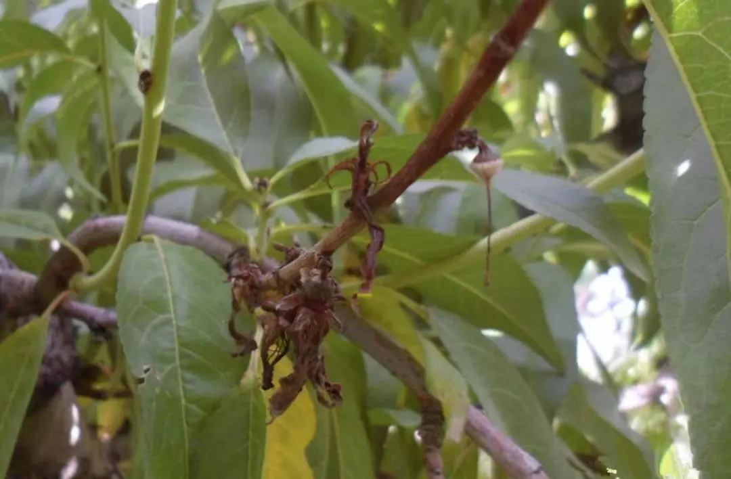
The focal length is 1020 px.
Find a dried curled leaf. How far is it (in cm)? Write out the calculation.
Position in the image: (360, 195)
Edges: (363, 124), (369, 292)
Size in pixels = √((369 - 363)² + (292 - 124)²) = 168 px
Physical size ≈ 3.9 cm
Depth = focal length × physical size / size in pixels = 1020 × 3.9 / 168 = 23.7 cm
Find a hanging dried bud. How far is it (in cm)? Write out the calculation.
Position in the image: (483, 172)
Edges: (473, 128), (489, 283)
Size in pixels = √((489 - 473)² + (283 - 128)²) = 156 px
Physical size ≈ 3.6 cm
Depth = focal length × physical size / size in pixels = 1020 × 3.6 / 156 = 23.5 cm
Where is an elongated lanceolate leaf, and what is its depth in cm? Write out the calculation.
Position in the image: (572, 210)
Edges: (503, 171), (648, 273)
Size in pixels = √((648 - 503)² + (273 - 171)²) = 177 px
Physical size ≈ 5.2 cm
Depth = focal length × physical size / size in pixels = 1020 × 5.2 / 177 = 30.0 cm
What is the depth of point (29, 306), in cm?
35.1
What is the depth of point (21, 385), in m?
0.31
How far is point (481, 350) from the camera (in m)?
0.32
